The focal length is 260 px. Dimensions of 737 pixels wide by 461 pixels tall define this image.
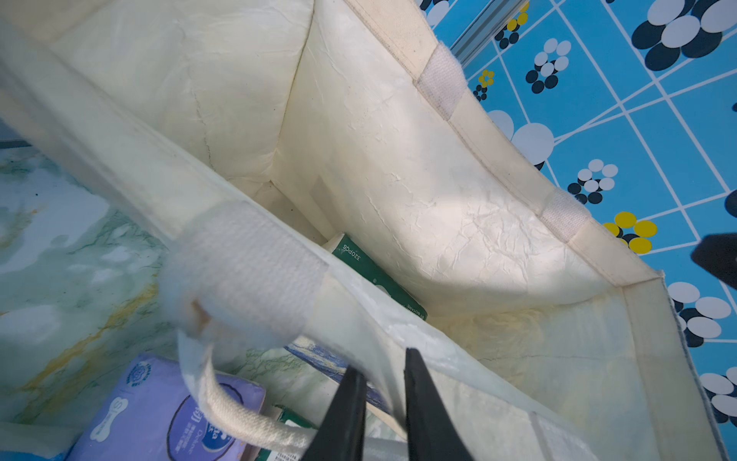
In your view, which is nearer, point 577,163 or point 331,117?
point 331,117

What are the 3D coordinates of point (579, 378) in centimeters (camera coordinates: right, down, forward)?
(16.9, 12.9, 21.9)

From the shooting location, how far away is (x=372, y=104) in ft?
0.609

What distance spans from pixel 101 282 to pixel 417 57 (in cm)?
31.5

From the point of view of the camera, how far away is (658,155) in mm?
398

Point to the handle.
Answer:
[239,419]

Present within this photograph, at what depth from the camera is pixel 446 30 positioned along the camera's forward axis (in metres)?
0.499

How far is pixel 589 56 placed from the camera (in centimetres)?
42.7

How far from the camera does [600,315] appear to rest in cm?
22.8

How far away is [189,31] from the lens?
132 millimetres

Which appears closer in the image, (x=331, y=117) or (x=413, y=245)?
(x=331, y=117)

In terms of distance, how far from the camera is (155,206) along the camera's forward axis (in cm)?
7.2

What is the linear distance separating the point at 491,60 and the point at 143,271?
64.7 cm

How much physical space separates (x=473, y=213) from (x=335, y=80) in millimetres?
147

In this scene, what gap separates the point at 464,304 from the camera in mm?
303

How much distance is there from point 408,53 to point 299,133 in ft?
0.407

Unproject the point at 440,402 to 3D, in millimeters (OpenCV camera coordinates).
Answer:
(16, 46, 68)
